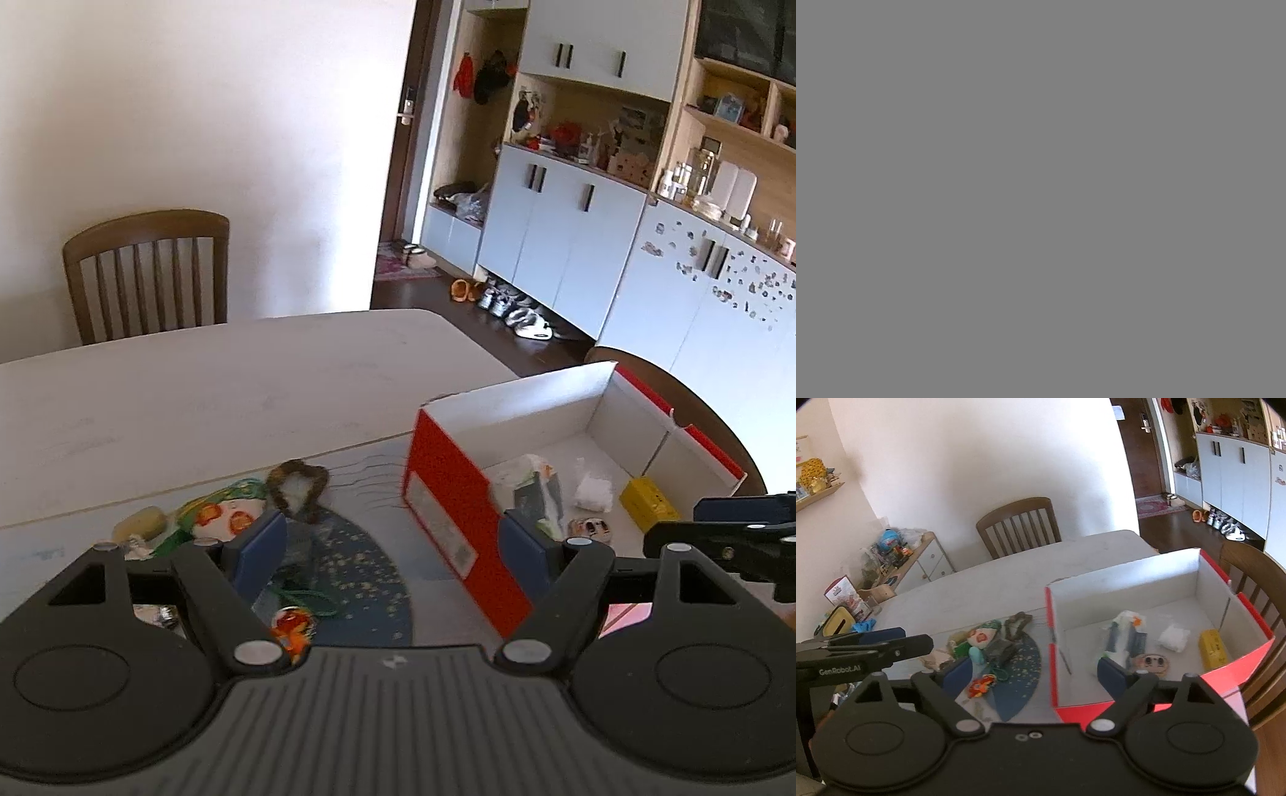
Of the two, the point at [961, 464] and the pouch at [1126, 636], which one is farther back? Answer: Of the point at [961, 464] and the pouch at [1126, 636], the one sitting further away is the point at [961, 464].
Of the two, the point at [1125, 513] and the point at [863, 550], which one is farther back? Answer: Of the point at [1125, 513] and the point at [863, 550], the one sitting further away is the point at [1125, 513].
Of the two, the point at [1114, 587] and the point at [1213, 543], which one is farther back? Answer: Of the point at [1114, 587] and the point at [1213, 543], the one sitting further away is the point at [1213, 543].
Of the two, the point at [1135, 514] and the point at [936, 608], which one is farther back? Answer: Of the point at [1135, 514] and the point at [936, 608], the one sitting further away is the point at [1135, 514].
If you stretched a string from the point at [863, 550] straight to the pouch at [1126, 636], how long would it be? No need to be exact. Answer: The distance of the point at [863, 550] from the pouch at [1126, 636] is about 1356 mm.
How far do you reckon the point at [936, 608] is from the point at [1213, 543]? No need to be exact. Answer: The estimated distance from the point at [1213, 543] to the point at [936, 608] is 2185 mm.
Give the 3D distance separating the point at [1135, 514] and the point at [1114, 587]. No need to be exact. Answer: Measured in 3D, the distance from the point at [1135, 514] to the point at [1114, 587] is 1172 mm.
